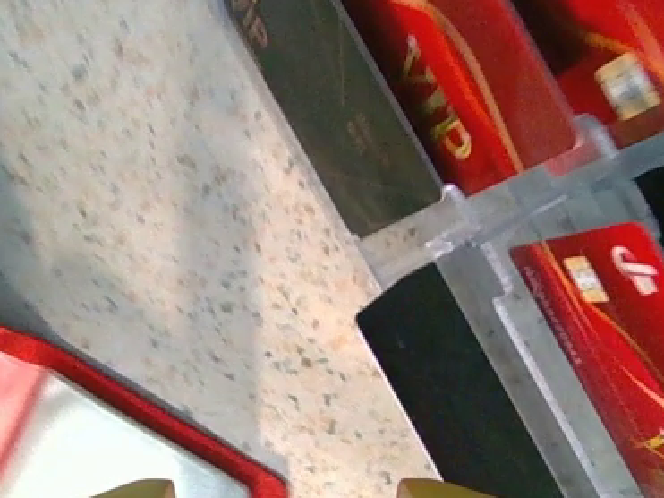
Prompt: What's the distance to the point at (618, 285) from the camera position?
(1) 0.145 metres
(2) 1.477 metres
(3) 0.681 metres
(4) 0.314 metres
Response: 1

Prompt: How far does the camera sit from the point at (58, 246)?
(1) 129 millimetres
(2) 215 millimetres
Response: 2

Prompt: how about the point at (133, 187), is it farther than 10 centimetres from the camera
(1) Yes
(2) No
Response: 1

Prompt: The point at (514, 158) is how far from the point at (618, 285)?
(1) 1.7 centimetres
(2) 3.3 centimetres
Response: 2

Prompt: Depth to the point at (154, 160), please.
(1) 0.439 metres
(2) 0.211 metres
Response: 2

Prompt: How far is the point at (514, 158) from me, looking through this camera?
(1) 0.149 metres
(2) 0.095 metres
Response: 1

